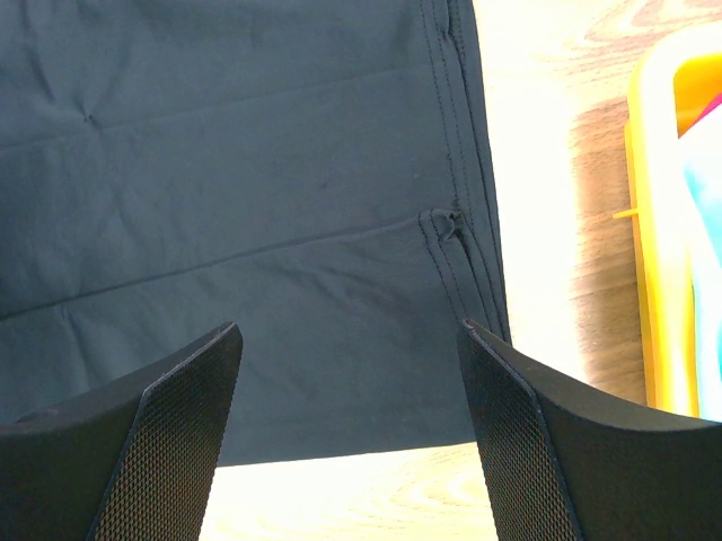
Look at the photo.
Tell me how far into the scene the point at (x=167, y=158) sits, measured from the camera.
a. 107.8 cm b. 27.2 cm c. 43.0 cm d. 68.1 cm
b
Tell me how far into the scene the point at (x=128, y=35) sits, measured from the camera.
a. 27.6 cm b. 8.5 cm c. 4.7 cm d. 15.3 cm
a
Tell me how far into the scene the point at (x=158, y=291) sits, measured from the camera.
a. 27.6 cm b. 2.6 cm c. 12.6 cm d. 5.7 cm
a
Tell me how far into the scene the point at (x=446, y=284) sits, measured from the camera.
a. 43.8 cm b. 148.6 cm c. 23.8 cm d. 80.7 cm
c
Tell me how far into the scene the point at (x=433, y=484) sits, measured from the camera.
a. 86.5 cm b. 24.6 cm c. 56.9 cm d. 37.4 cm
b
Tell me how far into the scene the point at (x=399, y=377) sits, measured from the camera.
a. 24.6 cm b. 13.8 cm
a
